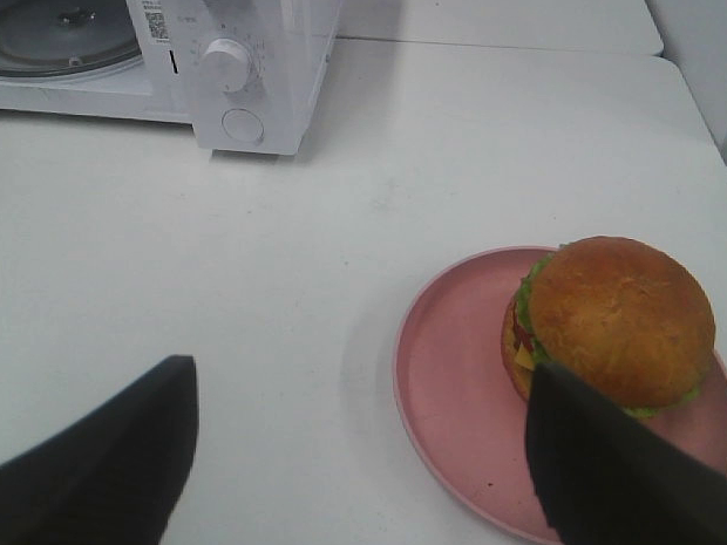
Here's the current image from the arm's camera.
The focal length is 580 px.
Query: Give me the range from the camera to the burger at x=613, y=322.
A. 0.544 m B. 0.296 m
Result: B.
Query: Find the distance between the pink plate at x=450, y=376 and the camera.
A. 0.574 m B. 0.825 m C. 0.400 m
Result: C.
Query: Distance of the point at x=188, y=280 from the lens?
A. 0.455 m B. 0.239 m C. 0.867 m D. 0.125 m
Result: A.
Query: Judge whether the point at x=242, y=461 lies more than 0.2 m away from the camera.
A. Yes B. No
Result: A.
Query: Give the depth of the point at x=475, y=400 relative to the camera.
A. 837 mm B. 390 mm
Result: B.
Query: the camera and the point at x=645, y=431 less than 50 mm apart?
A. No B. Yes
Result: A.
